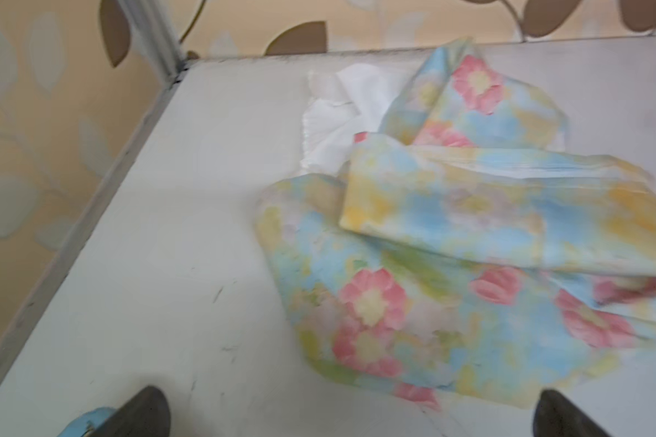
- distance from camera to the flowery cloth (cm): 25
- the flowery cloth width (cm): 26
